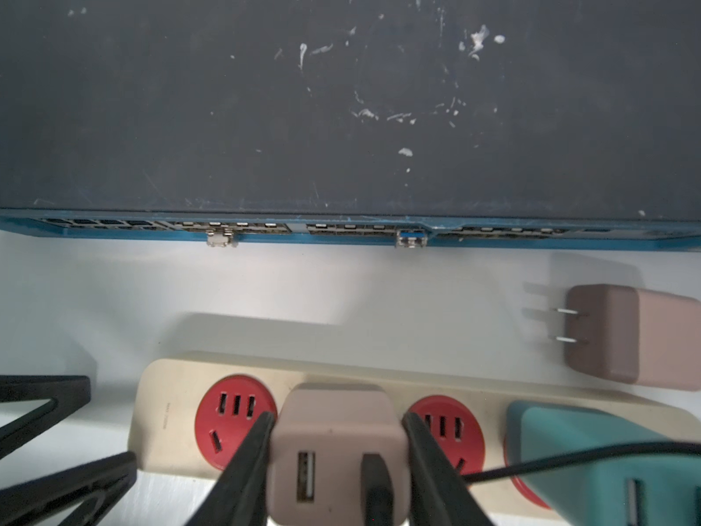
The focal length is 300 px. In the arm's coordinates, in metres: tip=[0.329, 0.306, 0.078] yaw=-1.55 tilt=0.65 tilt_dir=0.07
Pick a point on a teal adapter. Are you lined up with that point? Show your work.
Teal adapter: pixel (640, 490)
Where the gripper would land if lowered straight down: (339, 427)
Error right in the picture ≈ 0.083 m
Error up in the picture ≈ -0.010 m
Picture right, in the arm's axes = (cos(yaw), sin(yaw)) = (cos(-1.55), sin(-1.55)) = (0.021, -1.000)
Picture up, in the arm's axes = (-sin(yaw), cos(yaw)) = (1.000, 0.021)
Move = error right * picture right + error up * picture up = 0.083 * (0.021, -1.000) + (-0.010) * (1.000, 0.021) = (-0.008, -0.083) m
New position = tip + move = (0.329, 0.306) + (-0.008, -0.083) = (0.321, 0.223) m
Distance to move = sqrt((-0.008)^2 + (-0.083)^2) = 0.083 m
Lined up (within 0.02 m)? 0.083 >= 0.02, so no
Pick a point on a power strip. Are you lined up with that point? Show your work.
Power strip: pixel (176, 380)
Where the gripper would land if lowered straight down: (339, 427)
Error right in the picture ≈ -0.076 m
Error up in the picture ≈ 0.006 m
Picture right, in the arm's axes = (cos(yaw), sin(yaw)) = (cos(-1.55), sin(-1.55)) = (0.021, -1.000)
Picture up, in the arm's axes = (-sin(yaw), cos(yaw)) = (1.000, 0.021)
Move = error right * picture right + error up * picture up = -0.076 * (0.021, -1.000) + 0.006 * (1.000, 0.021) = (0.004, 0.076) m
New position = tip + move = (0.329, 0.306) + (0.004, 0.076) = (0.333, 0.382) m
Distance to move = sqrt(0.004^2 + 0.076^2) = 0.076 m
Lined up (within 0.02 m)? 0.076 >= 0.02, so no
